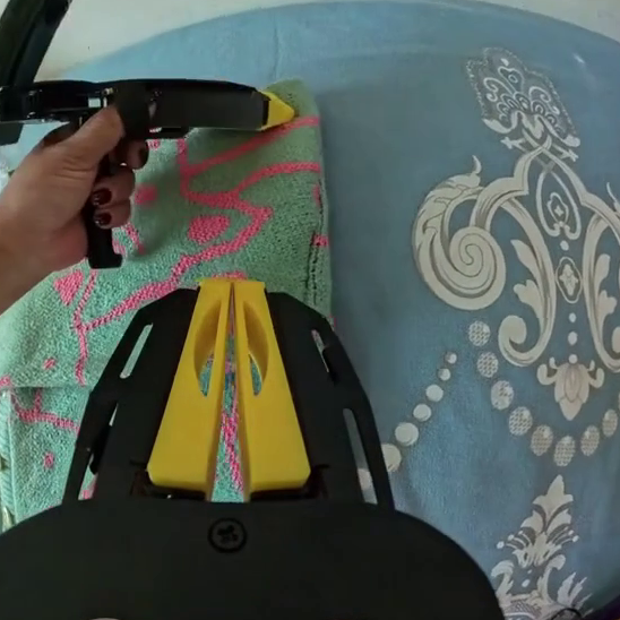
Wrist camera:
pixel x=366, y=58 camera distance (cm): 23.7
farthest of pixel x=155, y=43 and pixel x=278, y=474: pixel x=155, y=43
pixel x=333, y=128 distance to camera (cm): 23.0
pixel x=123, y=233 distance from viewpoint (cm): 21.9
